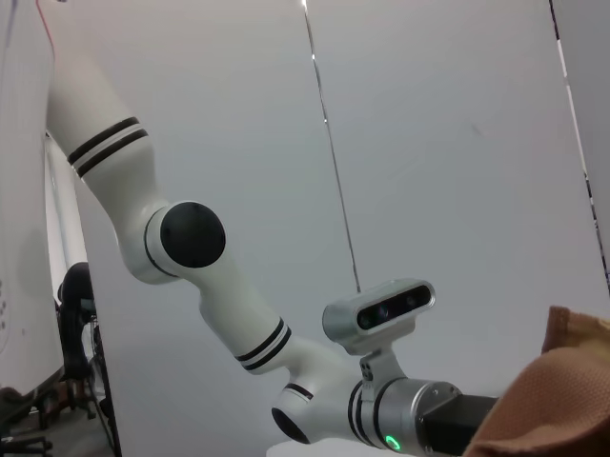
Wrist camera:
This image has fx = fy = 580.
Estimate the real-world distance between the surface at <261, 393> and the surface at <258, 420>. (Unit: centimeters)

Best guess: 4.0 centimetres.

How far back from the lens is the surface at <261, 393> (centimeters)?

It's 89.2 centimetres away.

From the surface at <541, 148>, how far is the surface at <343, 289> (centimeters)?

~40.6 centimetres

What depth does the camera see the surface at <283, 355> at (centimeters)?

Maybe 57.0 centimetres.

Looking at this photo, what's the depth of the surface at <541, 148> (centimeters)?

Close to 96.4 centimetres.

Find the distance between the surface at <258, 420> and the camera. (Unit: centimeters)

Around 89.0 centimetres.

